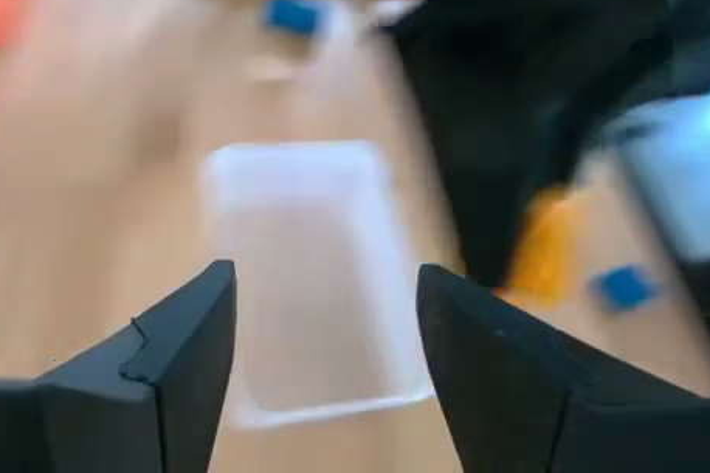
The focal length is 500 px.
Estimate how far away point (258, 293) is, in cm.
37.7
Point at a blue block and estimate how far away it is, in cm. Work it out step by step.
Location: (290, 13)
Endpoints: (267, 8), (318, 21)
Apparent size = √((318 − 267)² + (21 − 8)²) = 53 px
Physical size ≈ 5.9 cm
Distance from the camera = focal length × physical size ÷ apparent size = 500 × 5.9 ÷ 53 = 55.7 cm
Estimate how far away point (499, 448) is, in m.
0.072
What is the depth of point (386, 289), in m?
0.371
